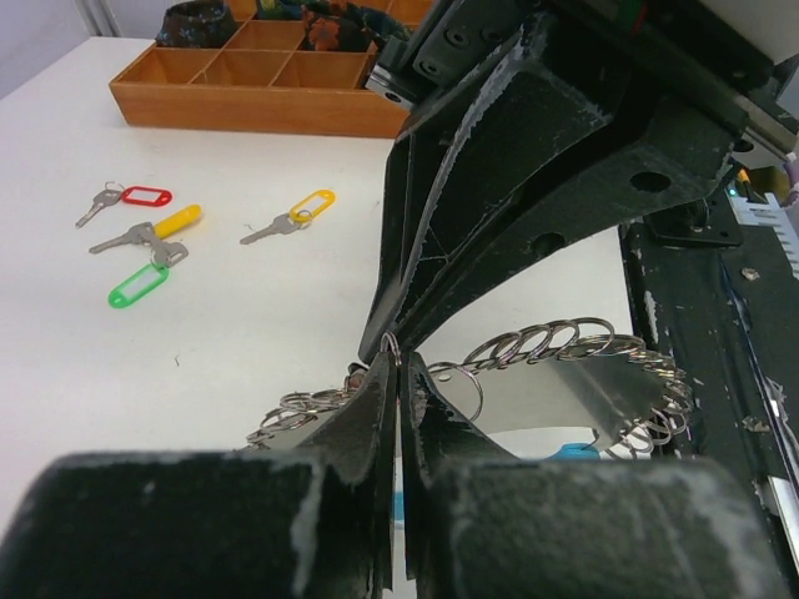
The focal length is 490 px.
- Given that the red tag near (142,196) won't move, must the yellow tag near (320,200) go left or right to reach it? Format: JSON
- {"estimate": "left"}
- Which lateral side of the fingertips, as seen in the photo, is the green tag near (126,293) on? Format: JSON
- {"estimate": "left"}
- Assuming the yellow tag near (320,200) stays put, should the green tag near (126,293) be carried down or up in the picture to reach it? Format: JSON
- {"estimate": "up"}
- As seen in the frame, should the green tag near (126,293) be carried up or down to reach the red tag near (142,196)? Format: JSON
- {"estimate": "up"}
